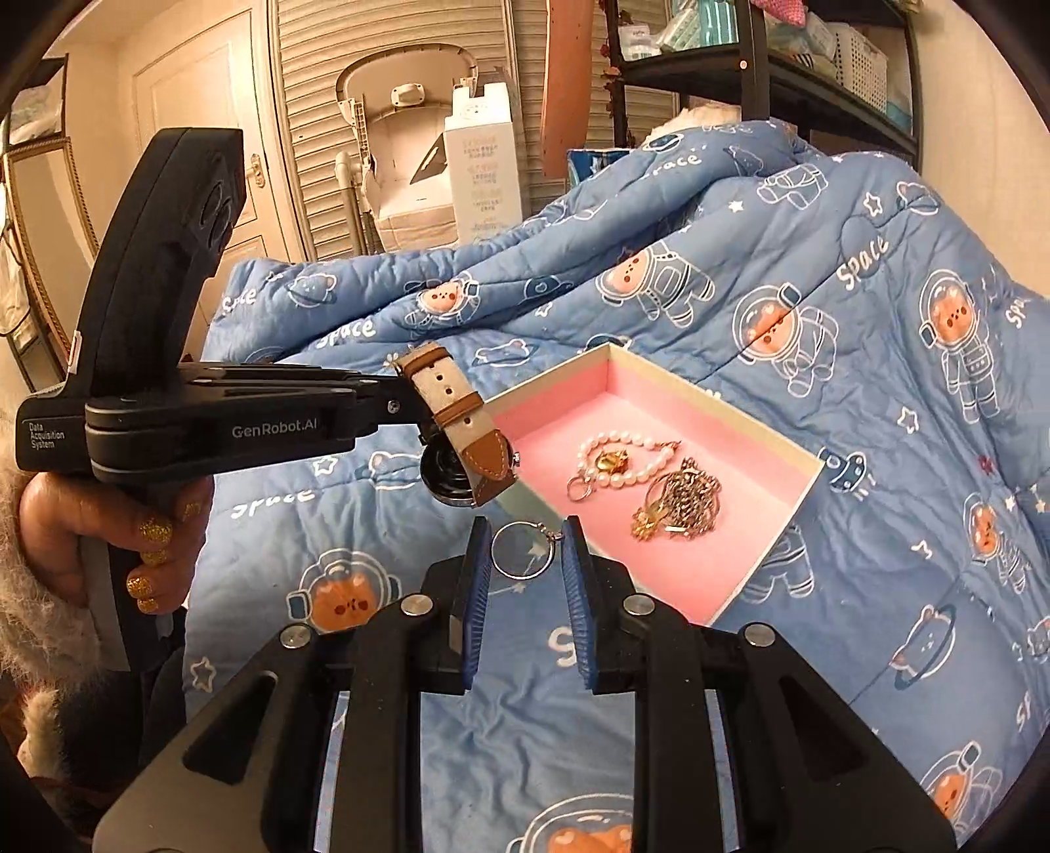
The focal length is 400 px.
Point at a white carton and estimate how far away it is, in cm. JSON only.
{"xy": [479, 128], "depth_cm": 51.7}
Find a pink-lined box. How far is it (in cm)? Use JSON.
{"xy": [607, 389], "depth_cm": 35.5}
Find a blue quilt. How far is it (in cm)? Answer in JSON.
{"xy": [814, 289], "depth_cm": 27.1}
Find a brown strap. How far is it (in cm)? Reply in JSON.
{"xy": [468, 404], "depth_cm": 13.4}
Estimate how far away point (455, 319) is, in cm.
42.4
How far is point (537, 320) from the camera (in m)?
0.422
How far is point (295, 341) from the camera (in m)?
0.402
